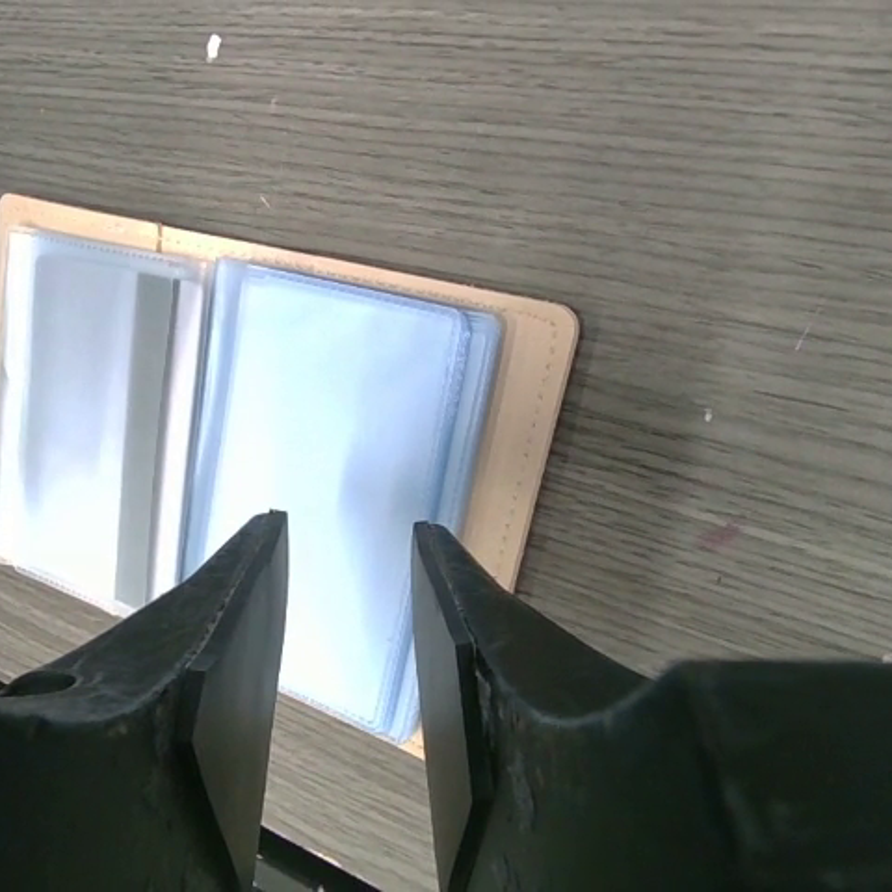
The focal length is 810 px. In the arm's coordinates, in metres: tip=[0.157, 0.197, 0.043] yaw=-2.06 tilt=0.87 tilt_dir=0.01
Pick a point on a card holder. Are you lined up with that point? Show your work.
Card holder: at (136, 432)
Where the gripper would land if it went straight down: (414, 507)
Gap right in the image ~ -0.072 m
Gap up in the image ~ 0.012 m
Image right, in the arm's axes = (cos(yaw), sin(yaw)) = (cos(-2.06), sin(-2.06)) = (-0.470, -0.883)
Image up, in the arm's axes = (-sin(yaw), cos(yaw)) = (0.883, -0.470)
Move = gap right * image right + gap up * image up = -0.072 * (-0.470, -0.883) + 0.012 * (0.883, -0.470) = (0.044, 0.058) m
Target = tip + move = (0.157, 0.197) + (0.044, 0.058) = (0.201, 0.255) m
Distance to move = sqrt(0.044**2 + 0.058**2) = 0.073 m
Lined up (within 0.02 m)? 0.073 >= 0.02, so no
